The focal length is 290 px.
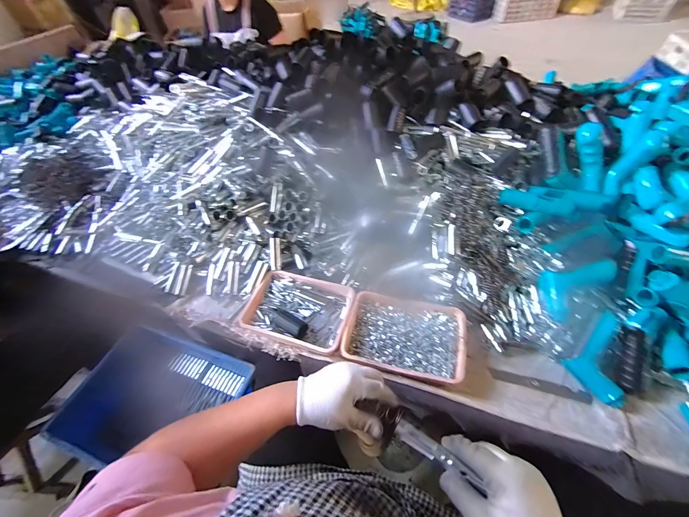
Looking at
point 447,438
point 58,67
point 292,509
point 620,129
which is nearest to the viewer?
point 292,509

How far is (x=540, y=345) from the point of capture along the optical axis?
50.9cm

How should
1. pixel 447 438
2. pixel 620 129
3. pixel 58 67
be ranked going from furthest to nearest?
pixel 58 67
pixel 620 129
pixel 447 438

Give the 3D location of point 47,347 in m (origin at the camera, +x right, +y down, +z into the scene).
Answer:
(-0.805, 0.240, 0.791)

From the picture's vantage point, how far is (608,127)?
0.612 metres

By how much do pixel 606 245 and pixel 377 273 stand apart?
16.40 inches

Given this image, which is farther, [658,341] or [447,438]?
[658,341]

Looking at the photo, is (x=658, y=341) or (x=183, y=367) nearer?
(x=658, y=341)

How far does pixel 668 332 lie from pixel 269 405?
608 mm

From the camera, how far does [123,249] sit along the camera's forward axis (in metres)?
0.742

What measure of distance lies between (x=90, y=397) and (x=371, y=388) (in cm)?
74.1

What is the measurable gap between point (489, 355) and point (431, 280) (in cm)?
16.4

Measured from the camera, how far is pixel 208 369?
2.644ft

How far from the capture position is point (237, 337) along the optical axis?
57.3 centimetres

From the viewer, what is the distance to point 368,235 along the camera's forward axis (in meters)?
0.638

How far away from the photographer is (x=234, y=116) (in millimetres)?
725

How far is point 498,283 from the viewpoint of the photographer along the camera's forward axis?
1.771ft

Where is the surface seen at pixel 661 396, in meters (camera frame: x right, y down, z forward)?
(0.488, 0.213, 0.450)

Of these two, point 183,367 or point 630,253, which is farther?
point 183,367

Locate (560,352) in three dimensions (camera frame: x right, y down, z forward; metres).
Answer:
(0.368, 0.159, 0.497)

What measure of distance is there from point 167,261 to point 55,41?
6.271 feet

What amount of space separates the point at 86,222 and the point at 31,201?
0.281 metres

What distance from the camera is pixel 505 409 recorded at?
0.460 m
